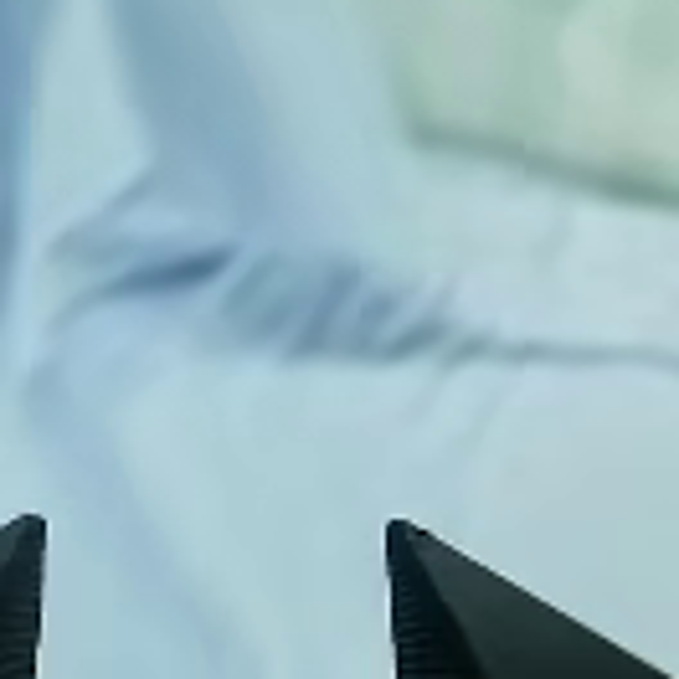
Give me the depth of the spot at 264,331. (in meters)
I'd say 0.385 m.

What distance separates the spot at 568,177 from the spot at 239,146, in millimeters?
approx 168 mm

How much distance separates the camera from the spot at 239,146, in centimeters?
Looks like 36.6 cm.

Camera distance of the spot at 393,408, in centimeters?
43.5 cm.

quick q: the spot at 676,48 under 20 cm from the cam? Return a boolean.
False

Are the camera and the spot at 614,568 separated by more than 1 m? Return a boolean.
False

